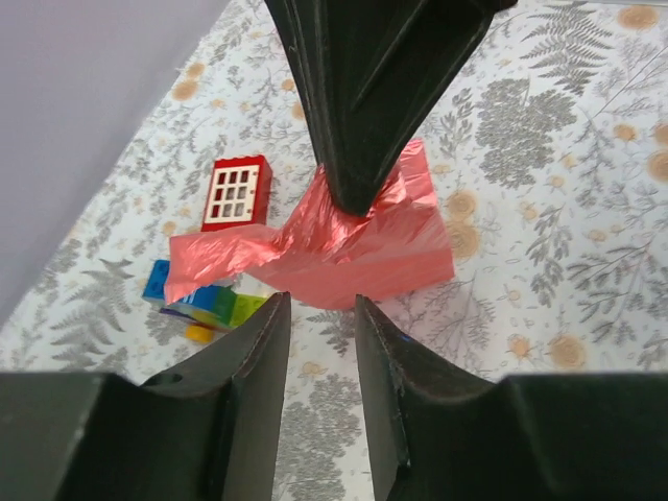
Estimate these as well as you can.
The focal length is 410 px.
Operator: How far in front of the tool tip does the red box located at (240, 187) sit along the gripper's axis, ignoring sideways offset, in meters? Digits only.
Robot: 0.271
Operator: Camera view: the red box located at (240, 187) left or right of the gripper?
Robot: left
